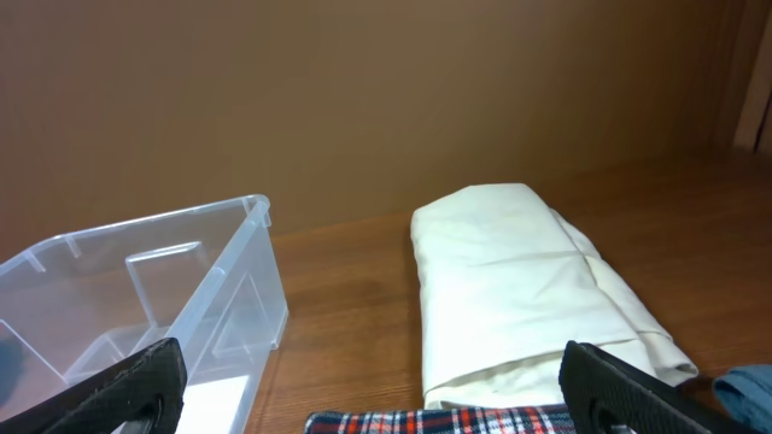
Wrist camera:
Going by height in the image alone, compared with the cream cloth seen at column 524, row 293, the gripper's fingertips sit lower.
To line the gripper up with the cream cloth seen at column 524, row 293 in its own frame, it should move 119 mm to the right and 127 mm down.
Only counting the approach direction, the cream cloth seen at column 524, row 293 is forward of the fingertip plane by 203 mm.
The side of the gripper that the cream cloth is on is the right.
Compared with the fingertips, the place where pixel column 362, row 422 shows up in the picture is lower.
